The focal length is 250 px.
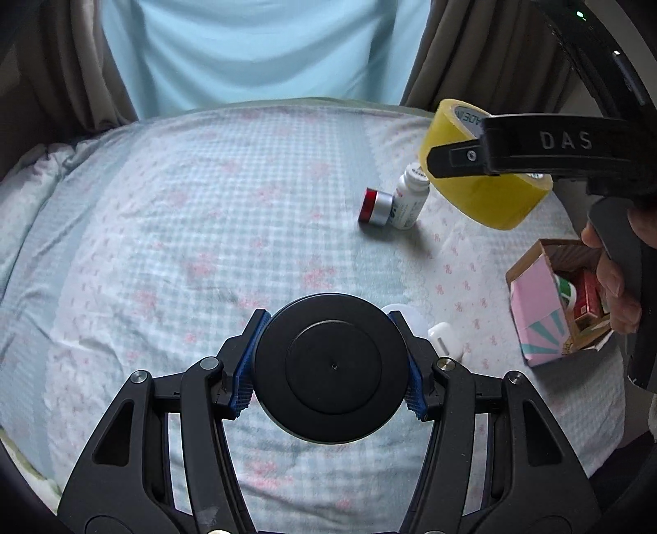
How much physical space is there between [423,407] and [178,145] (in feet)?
2.098

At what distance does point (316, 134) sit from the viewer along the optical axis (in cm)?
51.6

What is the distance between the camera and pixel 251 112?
0.555m

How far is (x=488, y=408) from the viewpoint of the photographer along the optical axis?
6.2 cm

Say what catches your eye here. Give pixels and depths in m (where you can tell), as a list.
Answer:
- tape roll (484, 196): 0.120 m
- round black jar (330, 371): 0.078 m
- small white case (444, 334): 0.289 m
- checked floral bedspread (184, 247): 0.341 m
- white pill bottle (409, 201): 0.342 m
- open pink cardboard box (542, 311)

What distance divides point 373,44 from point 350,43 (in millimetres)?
85

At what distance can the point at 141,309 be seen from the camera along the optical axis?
0.913 ft

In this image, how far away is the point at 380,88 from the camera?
0.816 m

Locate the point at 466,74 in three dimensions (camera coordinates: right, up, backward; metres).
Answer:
(0.442, 0.571, -0.570)

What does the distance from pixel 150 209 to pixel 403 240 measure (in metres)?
0.447

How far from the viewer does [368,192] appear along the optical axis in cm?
36.2

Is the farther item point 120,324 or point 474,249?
point 474,249

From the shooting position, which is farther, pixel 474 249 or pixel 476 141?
pixel 474 249

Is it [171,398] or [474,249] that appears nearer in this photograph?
[171,398]

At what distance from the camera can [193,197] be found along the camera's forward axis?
1.298ft

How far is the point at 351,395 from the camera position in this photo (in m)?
0.075

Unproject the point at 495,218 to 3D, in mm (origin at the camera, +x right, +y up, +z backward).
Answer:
(98, 20, -125)

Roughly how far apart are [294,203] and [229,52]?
0.744 metres
